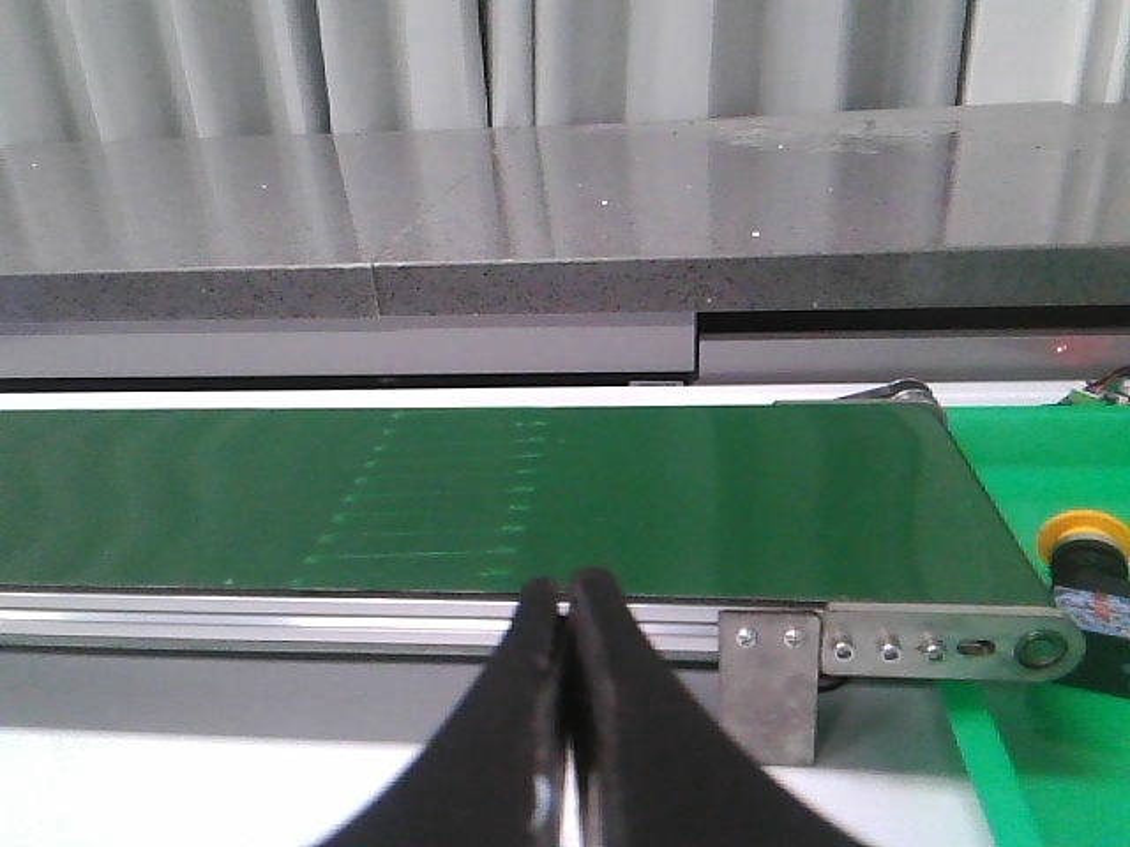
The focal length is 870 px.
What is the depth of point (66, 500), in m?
0.388
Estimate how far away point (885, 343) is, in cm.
59.9
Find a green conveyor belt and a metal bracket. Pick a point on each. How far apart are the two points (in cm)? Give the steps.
Green conveyor belt: at (479, 496), depth ≈ 37.1 cm
Metal bracket: at (777, 678), depth ≈ 30.4 cm
Difference in the image plane ≈ 12.3 cm
Depth difference = 37.1 − 30.4 = 6.7 cm
Straight-line distance = √(difference in the image plane² + depth difference²) = √(12.3² + 6.7²) = 14.0 cm
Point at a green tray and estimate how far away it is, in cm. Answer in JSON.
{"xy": [1042, 761], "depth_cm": 31.4}
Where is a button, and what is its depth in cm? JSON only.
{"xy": [1086, 562], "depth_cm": 36.5}
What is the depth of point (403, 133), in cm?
114.2
